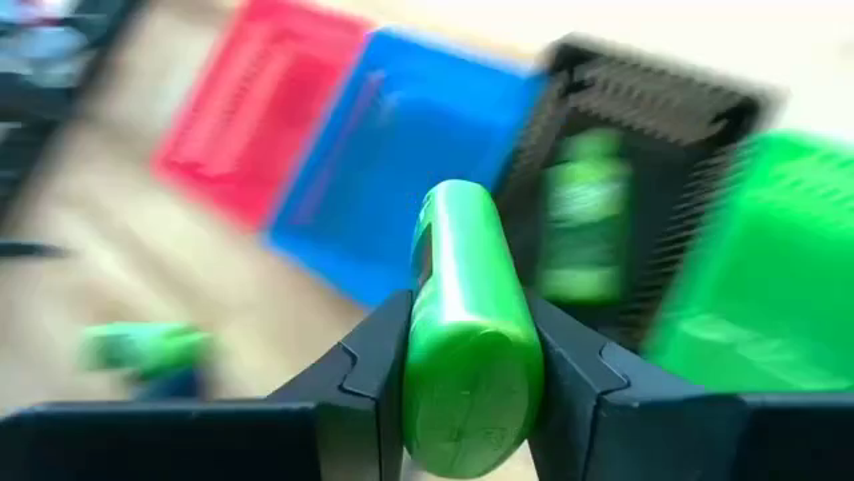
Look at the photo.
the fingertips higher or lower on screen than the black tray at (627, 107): Lower
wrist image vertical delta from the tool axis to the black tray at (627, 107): Up: 4.0 cm
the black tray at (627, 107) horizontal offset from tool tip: Right: 10.6 cm
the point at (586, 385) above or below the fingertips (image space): Below
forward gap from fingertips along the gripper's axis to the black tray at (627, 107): 16.6 cm
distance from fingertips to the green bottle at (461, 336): 3.8 cm
